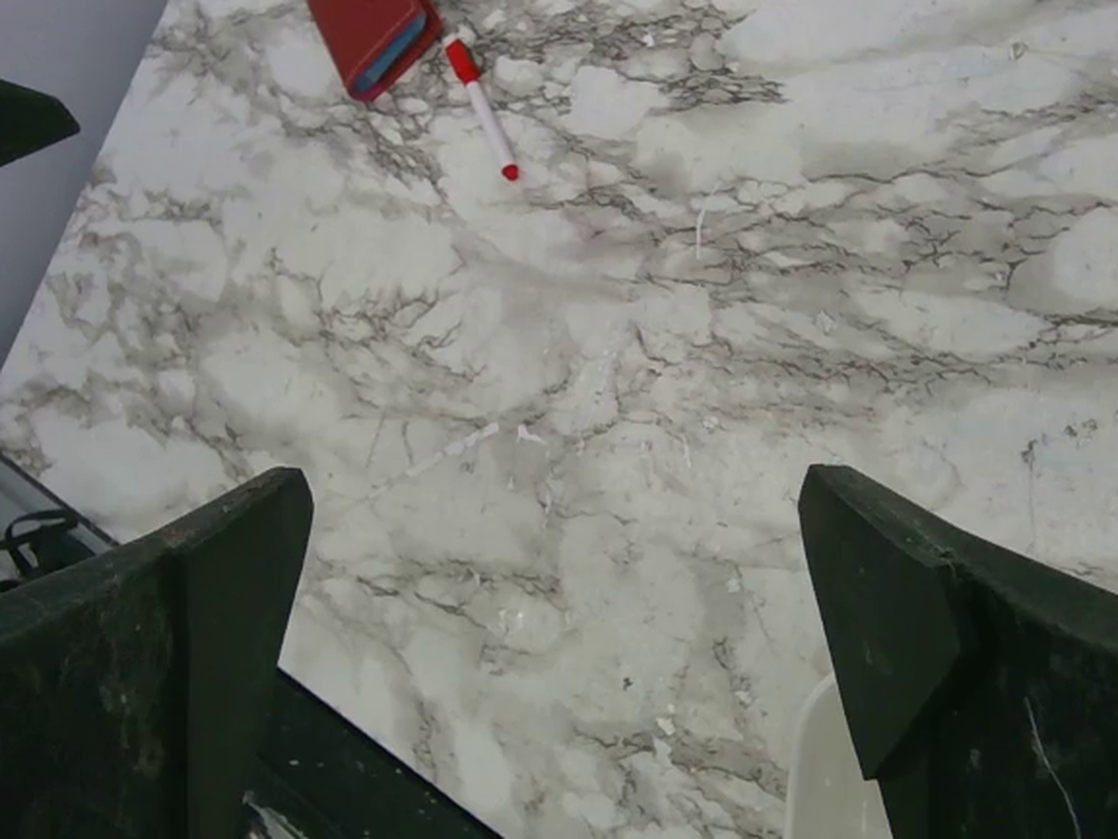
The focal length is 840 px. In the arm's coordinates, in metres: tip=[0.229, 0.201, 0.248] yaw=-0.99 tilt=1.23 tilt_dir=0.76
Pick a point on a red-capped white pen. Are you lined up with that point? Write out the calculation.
Red-capped white pen: at (459, 53)
Spot straight below the gripper: (828, 575)
Offset right in the image ≈ -0.182 m
Offset up in the image ≈ 0.310 m
Image right, in the arm's axes = (cos(yaw), sin(yaw)) = (cos(-0.99), sin(-0.99)) = (0.549, -0.836)
Image up, in the arm's axes = (-sin(yaw), cos(yaw)) = (0.836, 0.549)
Move = offset right × image right + offset up × image up = -0.182 × (0.549, -0.836) + 0.310 × (0.836, 0.549) = (0.159, 0.322) m
Target = tip + move = (0.229, 0.201) + (0.159, 0.322) = (0.388, 0.523) m
Length of the move = √(0.159² + 0.322²) = 0.359 m
Lined up (within 0.02 m)? 0.359 ≥ 0.02, so no
